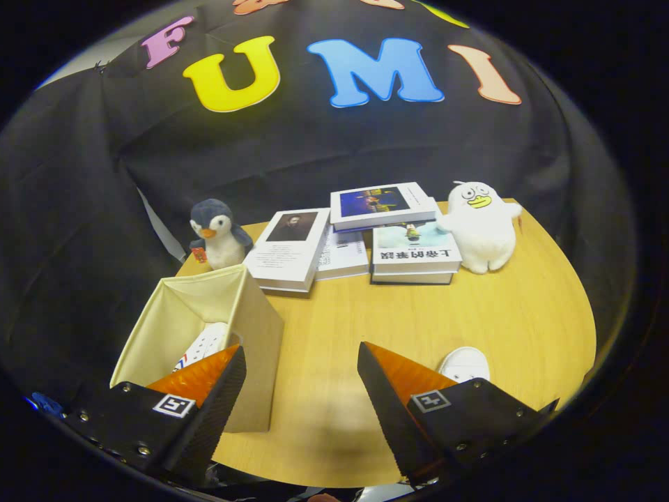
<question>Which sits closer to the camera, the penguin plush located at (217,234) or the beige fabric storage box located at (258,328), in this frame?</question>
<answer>Looks like the beige fabric storage box.</answer>
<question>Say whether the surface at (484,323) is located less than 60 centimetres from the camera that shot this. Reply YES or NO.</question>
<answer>YES</answer>
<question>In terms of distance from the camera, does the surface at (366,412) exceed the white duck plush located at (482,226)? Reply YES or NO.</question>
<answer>NO</answer>
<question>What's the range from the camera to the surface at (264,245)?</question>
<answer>Approximately 536 millimetres.</answer>
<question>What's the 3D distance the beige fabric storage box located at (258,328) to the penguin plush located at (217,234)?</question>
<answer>301 millimetres</answer>
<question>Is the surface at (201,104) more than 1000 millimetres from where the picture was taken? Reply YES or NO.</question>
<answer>NO</answer>
